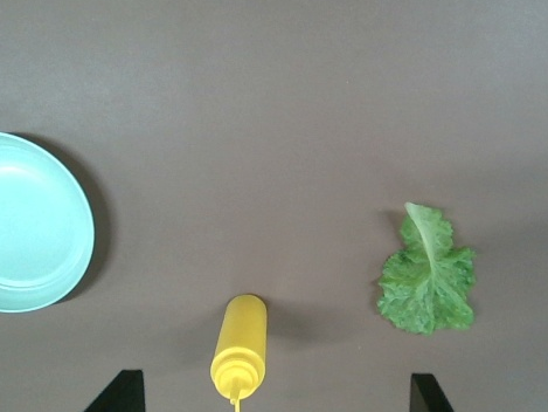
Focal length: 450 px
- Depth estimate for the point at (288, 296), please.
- 527 millimeters
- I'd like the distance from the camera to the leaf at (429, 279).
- 487 millimeters
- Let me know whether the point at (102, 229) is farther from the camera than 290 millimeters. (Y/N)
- Y
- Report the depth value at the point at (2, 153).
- 501 millimeters
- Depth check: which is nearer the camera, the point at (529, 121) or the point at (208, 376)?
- The point at (529, 121)
